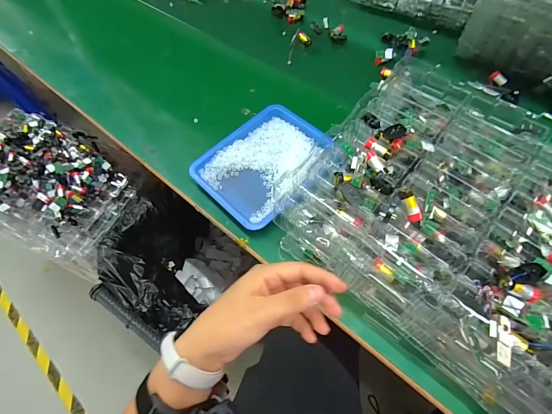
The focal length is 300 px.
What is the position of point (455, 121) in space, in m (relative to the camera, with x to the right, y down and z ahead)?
(0.255, -0.122, 0.433)

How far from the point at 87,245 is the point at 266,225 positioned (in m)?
0.52

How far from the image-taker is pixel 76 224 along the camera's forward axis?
0.73 metres

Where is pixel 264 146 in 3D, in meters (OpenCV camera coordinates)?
(-0.021, -0.109, 0.547)

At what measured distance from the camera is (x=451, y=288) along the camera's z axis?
0.33 meters

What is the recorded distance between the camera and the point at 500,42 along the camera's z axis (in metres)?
0.59

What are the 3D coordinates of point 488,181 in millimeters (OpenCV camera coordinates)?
(280, -33, 401)

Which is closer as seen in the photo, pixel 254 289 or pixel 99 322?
pixel 254 289

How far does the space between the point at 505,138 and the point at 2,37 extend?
163.2 centimetres

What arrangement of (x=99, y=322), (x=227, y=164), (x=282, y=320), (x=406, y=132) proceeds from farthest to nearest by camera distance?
(x=99, y=322), (x=227, y=164), (x=406, y=132), (x=282, y=320)

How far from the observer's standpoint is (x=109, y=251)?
682 mm

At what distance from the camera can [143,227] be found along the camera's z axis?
2.413 ft

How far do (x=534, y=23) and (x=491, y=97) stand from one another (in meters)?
0.27

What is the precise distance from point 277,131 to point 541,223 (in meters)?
0.41

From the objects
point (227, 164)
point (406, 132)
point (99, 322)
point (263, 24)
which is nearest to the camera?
point (406, 132)

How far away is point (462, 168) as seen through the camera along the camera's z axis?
1.369 feet

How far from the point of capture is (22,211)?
76.9 centimetres

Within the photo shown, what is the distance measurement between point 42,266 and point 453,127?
162.1 cm

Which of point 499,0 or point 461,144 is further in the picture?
point 499,0

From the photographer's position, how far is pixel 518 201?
376 mm

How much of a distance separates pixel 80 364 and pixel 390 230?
1.58m

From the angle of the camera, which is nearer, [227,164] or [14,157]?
[227,164]

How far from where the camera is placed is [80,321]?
4.627 ft
